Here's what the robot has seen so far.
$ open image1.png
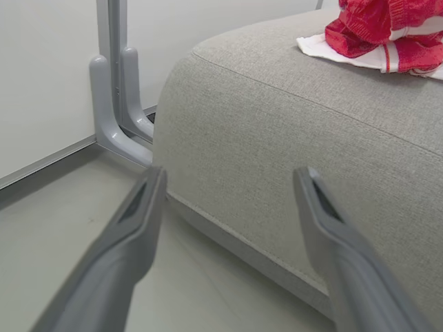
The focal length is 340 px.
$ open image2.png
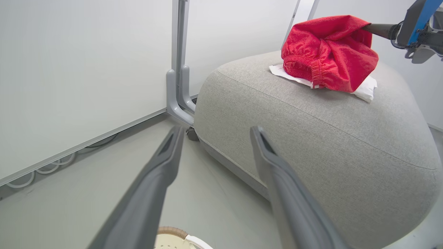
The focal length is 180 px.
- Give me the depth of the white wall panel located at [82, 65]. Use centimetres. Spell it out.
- Forty-three centimetres
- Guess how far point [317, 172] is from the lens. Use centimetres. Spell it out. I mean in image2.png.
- Thirty-five centimetres
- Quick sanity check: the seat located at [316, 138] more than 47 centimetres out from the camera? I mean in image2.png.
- No
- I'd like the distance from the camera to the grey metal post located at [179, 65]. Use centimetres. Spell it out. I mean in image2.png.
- Seventy centimetres
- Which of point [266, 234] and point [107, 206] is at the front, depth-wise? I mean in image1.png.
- Point [266, 234]
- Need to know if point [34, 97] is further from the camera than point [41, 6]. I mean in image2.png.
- Yes
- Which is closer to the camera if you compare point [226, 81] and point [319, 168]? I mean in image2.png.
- Point [319, 168]
